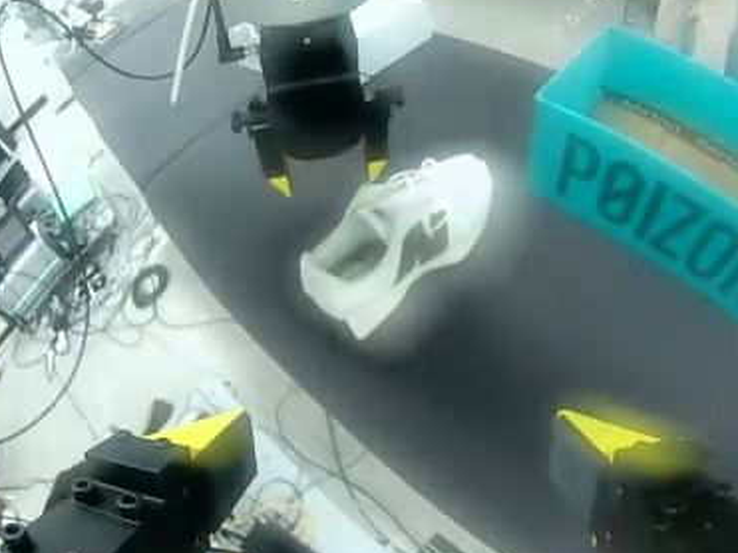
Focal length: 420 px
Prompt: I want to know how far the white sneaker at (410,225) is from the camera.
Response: around 44.9 cm

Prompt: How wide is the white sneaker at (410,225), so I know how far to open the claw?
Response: around 12.7 cm

